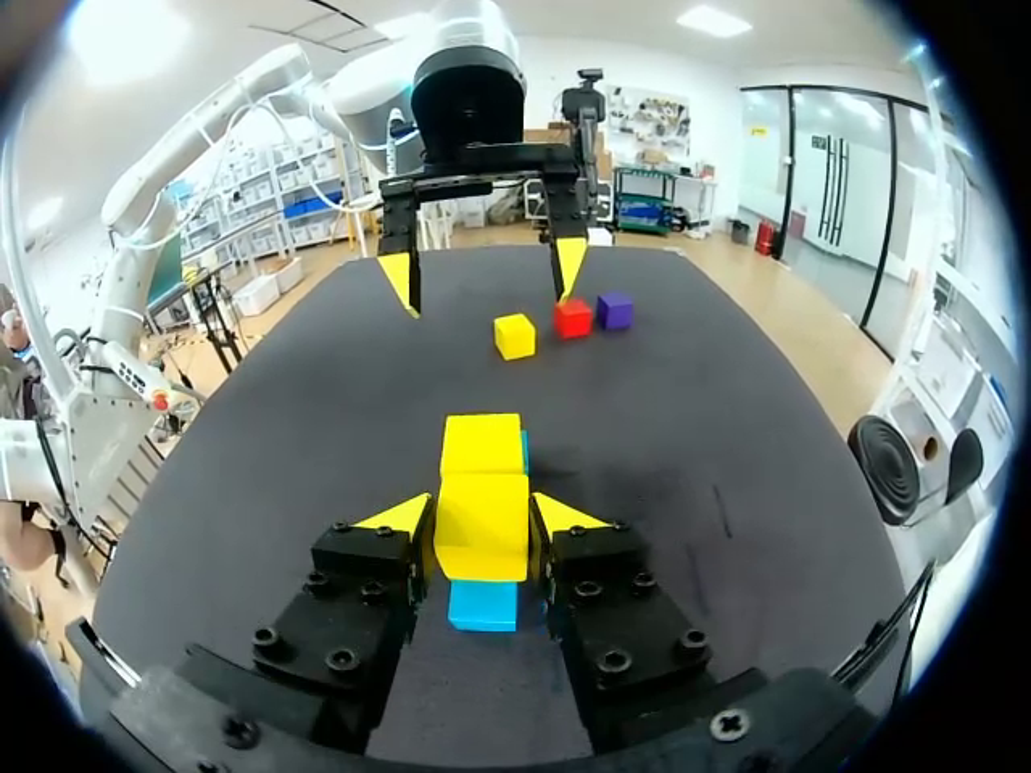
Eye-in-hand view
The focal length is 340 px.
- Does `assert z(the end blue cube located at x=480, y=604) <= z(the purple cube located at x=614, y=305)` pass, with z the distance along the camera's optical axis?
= yes
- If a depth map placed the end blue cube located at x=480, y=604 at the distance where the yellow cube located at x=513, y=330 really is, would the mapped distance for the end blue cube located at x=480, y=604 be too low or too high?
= too high
